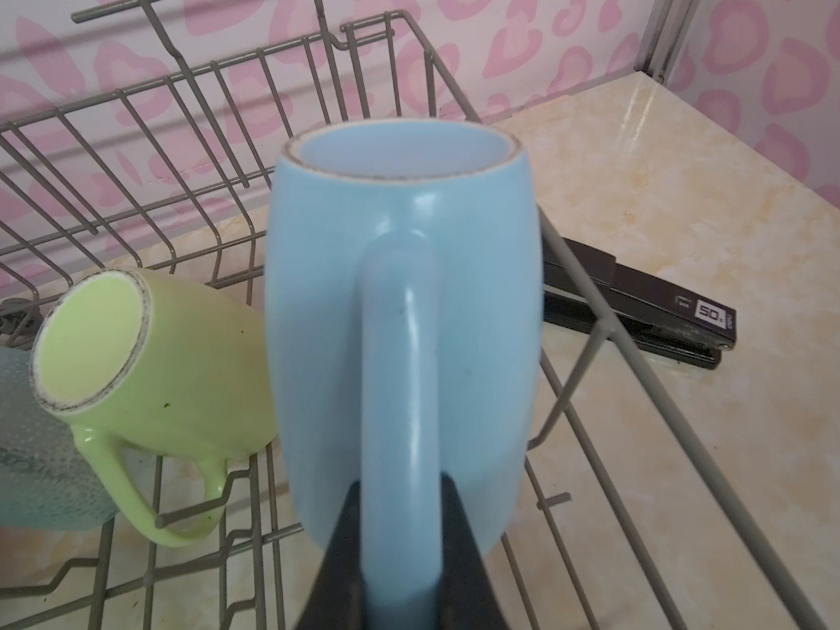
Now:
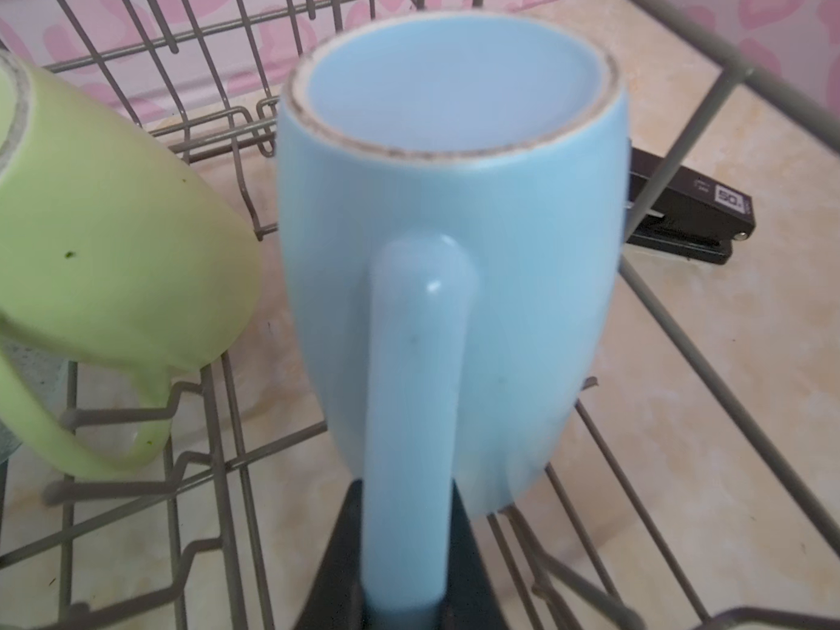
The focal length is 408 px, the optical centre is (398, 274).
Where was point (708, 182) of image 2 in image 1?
[690, 297]
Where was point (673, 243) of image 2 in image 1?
[663, 347]
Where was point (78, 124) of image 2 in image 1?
[172, 314]
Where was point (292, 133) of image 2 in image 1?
moved
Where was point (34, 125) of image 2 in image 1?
[147, 326]
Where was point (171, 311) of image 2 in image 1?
[225, 424]
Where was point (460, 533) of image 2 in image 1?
on the gripper
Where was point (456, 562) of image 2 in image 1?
on the gripper
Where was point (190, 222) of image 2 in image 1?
[240, 360]
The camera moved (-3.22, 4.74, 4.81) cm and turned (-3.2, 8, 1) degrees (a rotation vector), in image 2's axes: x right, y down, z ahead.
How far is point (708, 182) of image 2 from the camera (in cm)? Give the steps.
In image 1: (690, 297)
Lens distortion: small
Corrected for the turn = (690, 297) rotated by (3.2, -8, -1) degrees = (611, 269)
Parallax in x = 611 - 708 = -97 px
Pixels from centre = 611 - 398 = 213 px
Depth = (focal length × move right - pixels from centre × move ahead) / parallax = (408 × (-3.22) - 213 × 4.81) / (-97) = (-1313.76 - 1024.53) / (-97) = -2338.29 / (-97) = 24.1 cm
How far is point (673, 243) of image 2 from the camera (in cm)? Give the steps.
In image 1: (663, 347)
Lens distortion: small
Corrected for the turn = (663, 347) rotated by (3.2, -8, -1) degrees = (588, 315)
Parallax in x = 588 - 673 = -85 px
Pixels from centre = 588 - 398 = 190 px
Depth = (focal length × move right - pixels from centre × move ahead) / parallax = (408 × (-3.22) - 190 × 4.81) / (-85) = (-1313.76 - 913.9) / (-85) = -2227.66 / (-85) = 26.2 cm
